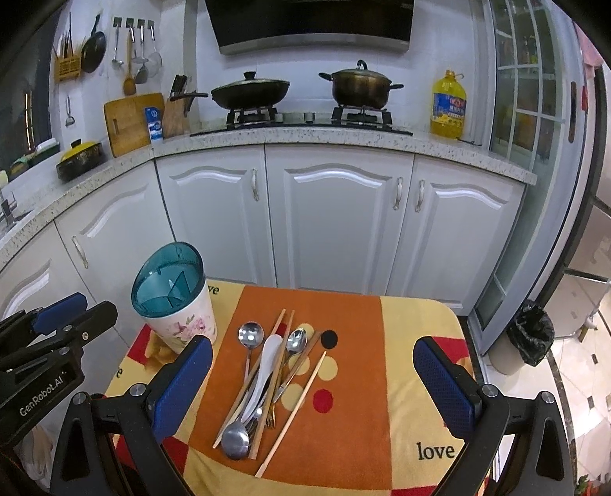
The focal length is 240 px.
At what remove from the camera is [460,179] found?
24.33 inches

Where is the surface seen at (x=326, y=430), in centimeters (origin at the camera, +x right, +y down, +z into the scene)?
(2.5, 22.4, 23.6)

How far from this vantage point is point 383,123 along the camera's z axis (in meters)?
0.837

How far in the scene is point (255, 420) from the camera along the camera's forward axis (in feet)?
0.785

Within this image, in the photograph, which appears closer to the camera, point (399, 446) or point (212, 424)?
point (399, 446)

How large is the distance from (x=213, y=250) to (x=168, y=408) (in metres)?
0.948

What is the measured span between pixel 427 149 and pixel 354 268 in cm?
49.5

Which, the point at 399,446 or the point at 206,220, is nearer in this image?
the point at 399,446

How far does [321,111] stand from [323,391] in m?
1.196

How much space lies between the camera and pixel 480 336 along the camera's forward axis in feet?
2.712

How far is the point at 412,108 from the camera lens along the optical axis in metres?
0.965

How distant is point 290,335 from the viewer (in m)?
0.368

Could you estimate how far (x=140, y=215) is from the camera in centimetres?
72.7

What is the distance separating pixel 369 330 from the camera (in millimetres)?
370

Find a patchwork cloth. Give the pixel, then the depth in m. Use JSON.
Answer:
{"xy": [401, 358], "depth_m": 0.321}

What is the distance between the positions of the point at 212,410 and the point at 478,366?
1059 millimetres

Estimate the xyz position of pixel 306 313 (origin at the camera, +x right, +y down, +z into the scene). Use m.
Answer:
(0.002, 0.113, 0.405)

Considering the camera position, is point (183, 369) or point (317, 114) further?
point (317, 114)

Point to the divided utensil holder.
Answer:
[175, 301]
